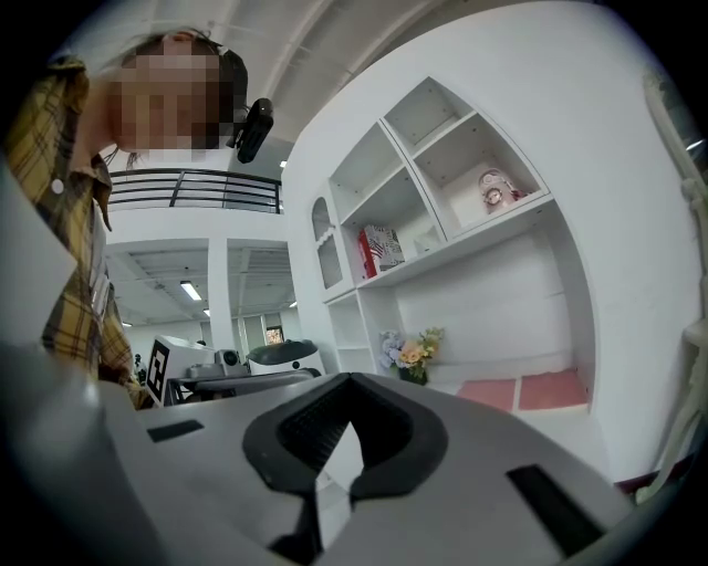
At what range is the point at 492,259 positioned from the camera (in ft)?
1.626

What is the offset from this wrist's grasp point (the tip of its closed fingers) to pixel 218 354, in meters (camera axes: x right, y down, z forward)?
(-0.148, 0.024, 0.046)

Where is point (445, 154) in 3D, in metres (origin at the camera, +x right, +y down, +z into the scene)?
(0.310, -0.450, 0.432)

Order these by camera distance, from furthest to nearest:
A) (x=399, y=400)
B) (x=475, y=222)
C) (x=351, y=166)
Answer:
(x=351, y=166)
(x=475, y=222)
(x=399, y=400)

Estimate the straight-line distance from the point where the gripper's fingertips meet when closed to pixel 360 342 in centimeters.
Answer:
85.6

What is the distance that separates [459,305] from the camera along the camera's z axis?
1.973 ft

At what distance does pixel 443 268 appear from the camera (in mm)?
650

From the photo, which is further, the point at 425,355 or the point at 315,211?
the point at 315,211

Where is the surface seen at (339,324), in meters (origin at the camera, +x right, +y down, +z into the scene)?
(-0.078, 0.204, 0.894)

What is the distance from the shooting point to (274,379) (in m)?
0.114

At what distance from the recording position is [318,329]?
5.131ft

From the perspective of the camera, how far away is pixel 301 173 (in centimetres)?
171.8

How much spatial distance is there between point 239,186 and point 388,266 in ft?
9.321

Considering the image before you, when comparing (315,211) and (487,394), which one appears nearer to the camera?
(487,394)

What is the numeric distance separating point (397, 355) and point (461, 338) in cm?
27.6

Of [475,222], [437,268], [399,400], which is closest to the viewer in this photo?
[399,400]

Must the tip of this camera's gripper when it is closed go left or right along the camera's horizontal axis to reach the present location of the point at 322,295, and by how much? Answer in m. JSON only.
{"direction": "left", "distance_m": 0.164}

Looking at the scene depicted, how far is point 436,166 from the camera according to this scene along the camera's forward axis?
48.5 centimetres

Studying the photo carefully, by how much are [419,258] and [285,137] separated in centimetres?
415.6

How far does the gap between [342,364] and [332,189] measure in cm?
93.5

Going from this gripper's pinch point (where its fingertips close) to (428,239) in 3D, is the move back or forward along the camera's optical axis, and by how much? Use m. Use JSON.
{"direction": "forward", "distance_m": 0.403}

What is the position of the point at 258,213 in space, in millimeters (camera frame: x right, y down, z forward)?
(-1256, -970, 1925)

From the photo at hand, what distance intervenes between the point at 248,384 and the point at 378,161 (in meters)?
1.025

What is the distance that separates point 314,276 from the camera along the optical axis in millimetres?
1545

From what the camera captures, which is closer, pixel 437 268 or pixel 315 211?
pixel 437 268

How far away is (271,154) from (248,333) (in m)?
4.644

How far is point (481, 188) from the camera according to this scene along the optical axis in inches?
16.60
